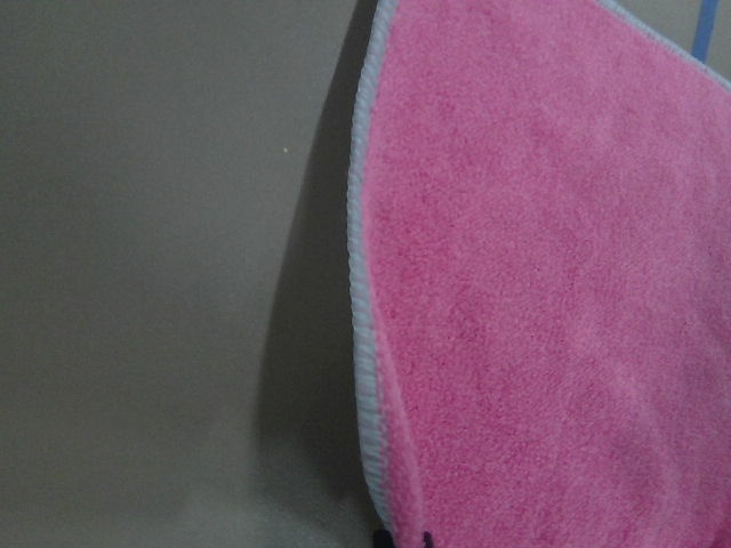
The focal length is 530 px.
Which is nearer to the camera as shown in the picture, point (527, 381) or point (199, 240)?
point (199, 240)

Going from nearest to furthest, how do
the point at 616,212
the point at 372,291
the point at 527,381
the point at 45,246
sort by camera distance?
the point at 45,246 < the point at 372,291 < the point at 527,381 < the point at 616,212

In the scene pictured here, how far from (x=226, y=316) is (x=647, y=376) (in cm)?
17.4

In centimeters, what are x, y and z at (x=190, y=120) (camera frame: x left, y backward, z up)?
(5.2, -15.7, 4.6)

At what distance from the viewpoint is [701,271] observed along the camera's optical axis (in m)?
0.237

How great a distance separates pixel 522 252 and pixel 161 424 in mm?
137

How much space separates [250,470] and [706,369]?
0.667 feet

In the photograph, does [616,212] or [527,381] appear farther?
[616,212]

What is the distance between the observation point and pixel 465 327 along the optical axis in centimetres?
18.8

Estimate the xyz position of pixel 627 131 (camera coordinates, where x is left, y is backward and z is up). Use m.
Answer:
(-0.110, -0.222, 0.061)

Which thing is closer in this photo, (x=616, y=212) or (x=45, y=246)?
(x=45, y=246)

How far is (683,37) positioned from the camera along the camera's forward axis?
240 millimetres

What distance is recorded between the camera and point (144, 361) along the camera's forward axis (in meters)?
0.150

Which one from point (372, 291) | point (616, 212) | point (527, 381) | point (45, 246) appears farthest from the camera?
point (616, 212)

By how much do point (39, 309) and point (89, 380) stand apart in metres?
0.023

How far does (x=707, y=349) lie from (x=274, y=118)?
0.697 feet

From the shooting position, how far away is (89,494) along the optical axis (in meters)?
0.143

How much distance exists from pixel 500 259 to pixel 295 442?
0.097 meters

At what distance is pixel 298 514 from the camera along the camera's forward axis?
165 mm

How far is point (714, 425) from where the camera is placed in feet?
0.781

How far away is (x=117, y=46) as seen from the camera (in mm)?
149

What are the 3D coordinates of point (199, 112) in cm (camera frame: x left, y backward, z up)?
(4.9, -15.8, 4.9)

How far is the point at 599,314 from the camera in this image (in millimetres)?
213
